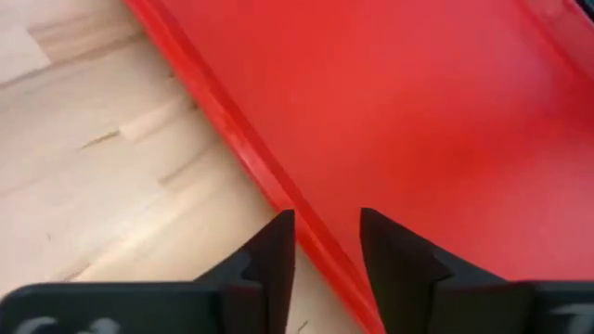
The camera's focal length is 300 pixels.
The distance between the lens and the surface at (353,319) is 15.4 centimeters.
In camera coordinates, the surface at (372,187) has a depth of 17.8 centimeters.
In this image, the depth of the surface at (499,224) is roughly 19.3 centimeters.
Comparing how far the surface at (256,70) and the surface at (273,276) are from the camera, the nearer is the surface at (273,276).
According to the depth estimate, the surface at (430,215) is 18.3 centimeters from the camera.
